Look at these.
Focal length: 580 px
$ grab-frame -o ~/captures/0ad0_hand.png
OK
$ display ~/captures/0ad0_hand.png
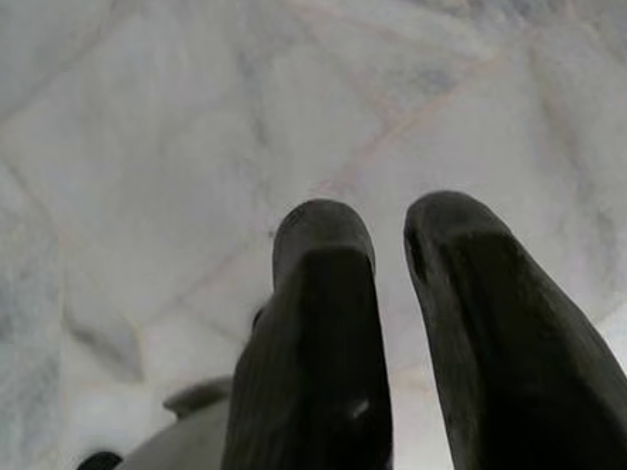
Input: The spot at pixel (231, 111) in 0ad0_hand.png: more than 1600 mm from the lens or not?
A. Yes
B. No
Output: B.
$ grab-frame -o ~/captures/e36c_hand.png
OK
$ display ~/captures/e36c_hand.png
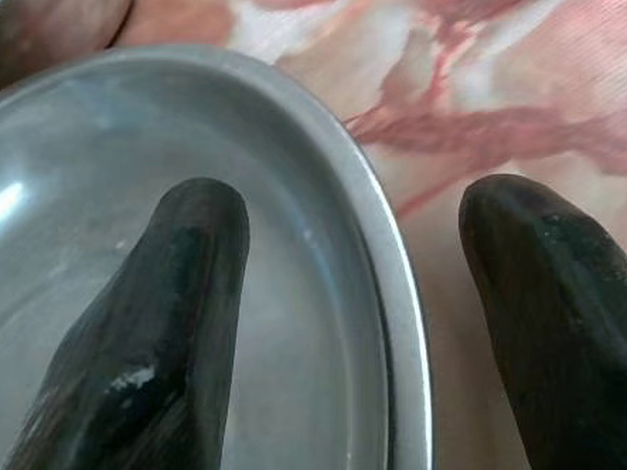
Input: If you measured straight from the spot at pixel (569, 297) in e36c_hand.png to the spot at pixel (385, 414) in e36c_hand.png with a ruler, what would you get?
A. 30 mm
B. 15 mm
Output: A.
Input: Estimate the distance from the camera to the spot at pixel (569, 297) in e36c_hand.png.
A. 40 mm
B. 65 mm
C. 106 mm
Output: B.
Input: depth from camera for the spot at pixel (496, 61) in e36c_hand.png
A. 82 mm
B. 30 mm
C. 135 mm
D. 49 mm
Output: C.
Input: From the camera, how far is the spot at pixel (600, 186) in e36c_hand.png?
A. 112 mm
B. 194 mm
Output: A.
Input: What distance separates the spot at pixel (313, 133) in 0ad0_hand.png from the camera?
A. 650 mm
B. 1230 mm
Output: A.
